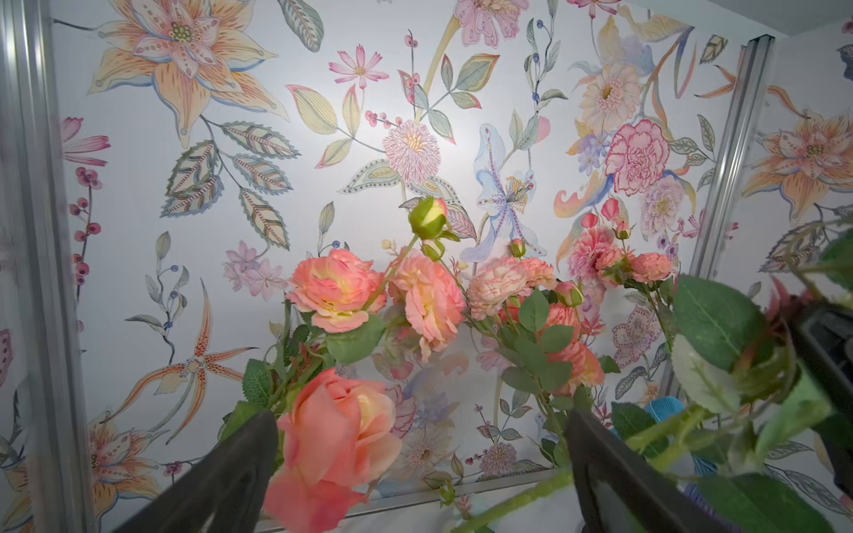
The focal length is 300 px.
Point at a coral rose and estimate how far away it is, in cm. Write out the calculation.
Pixel: (336, 443)
Endpoints: (281, 417), (370, 482)
Span in the image = √((370 - 281)² + (482 - 417)²) = 110 px
Real span ≈ 6.0 cm
Depth = focal length × real span / span in the image = 300 × 6.0 / 110 = 16.4 cm
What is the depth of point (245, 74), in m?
0.420
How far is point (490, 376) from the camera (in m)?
0.627
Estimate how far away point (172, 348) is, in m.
0.455
